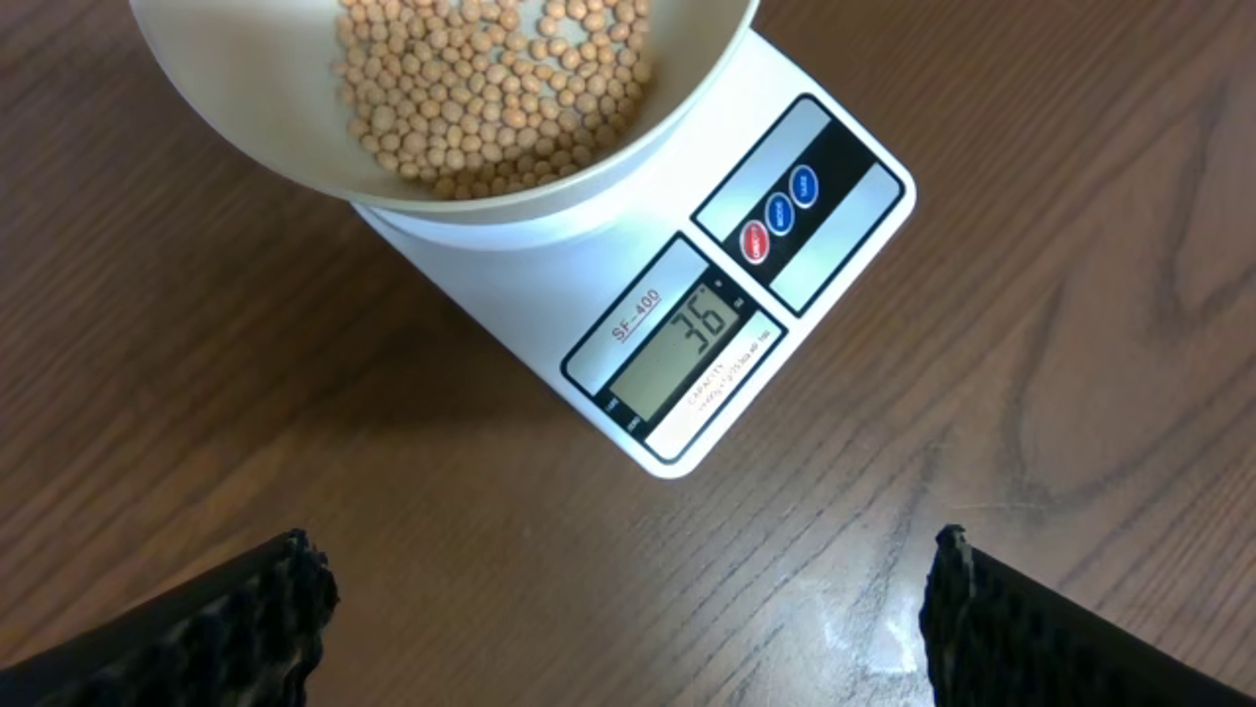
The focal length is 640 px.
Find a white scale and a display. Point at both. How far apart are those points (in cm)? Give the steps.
White scale: at (656, 313), depth ≈ 23.7 cm
Display: at (699, 325), depth ≈ 23.8 cm
Difference across the image ≈ 1.7 cm
Depth difference = 23.8 − 23.7 = 0.1 cm
Distance = √(difference across the image² + depth difference²) = √(1.7² + 0.1²) = 1.7 cm
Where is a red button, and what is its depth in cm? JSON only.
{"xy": [756, 244], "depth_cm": 24.2}
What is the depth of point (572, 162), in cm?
21.6
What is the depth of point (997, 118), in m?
0.265
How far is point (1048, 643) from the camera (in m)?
0.072
